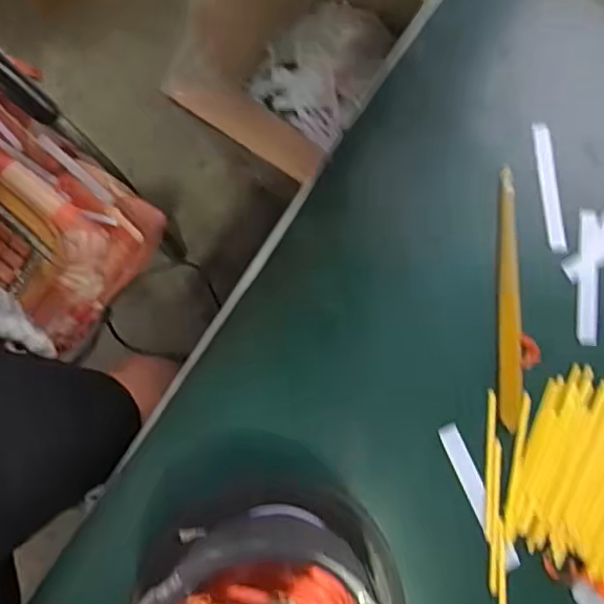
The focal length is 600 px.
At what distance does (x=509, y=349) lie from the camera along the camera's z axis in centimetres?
48.1

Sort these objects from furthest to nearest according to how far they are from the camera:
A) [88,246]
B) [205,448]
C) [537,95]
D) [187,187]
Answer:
[187,187] > [88,246] > [537,95] > [205,448]

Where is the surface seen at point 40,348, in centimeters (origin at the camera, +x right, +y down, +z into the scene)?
(-24.7, 4.4, 56.5)

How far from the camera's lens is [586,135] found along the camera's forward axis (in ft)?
1.70

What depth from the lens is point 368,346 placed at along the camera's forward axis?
49.0 cm

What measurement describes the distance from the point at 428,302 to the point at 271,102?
0.71m

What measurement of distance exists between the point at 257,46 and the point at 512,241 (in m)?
0.74

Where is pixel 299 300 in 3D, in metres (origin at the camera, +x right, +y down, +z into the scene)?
(-0.002, -0.001, 0.488)

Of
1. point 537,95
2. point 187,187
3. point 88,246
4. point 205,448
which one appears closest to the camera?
point 205,448

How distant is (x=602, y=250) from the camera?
0.50m

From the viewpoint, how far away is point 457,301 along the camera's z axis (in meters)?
0.49

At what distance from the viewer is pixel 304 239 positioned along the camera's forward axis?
488 millimetres

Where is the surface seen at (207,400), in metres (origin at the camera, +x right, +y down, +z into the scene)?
(-0.074, 0.076, 0.467)

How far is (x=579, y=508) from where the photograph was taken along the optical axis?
18.08 inches

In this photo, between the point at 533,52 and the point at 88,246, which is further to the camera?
the point at 88,246

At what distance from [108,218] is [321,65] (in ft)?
1.92

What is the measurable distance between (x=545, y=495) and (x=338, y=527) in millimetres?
166

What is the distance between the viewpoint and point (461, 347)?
487 millimetres

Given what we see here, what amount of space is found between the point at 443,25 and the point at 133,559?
503 millimetres

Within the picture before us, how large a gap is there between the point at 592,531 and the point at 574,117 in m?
0.34

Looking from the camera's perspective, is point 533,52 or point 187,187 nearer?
point 533,52

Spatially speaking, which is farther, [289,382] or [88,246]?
[88,246]

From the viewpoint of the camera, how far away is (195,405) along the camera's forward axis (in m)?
0.47
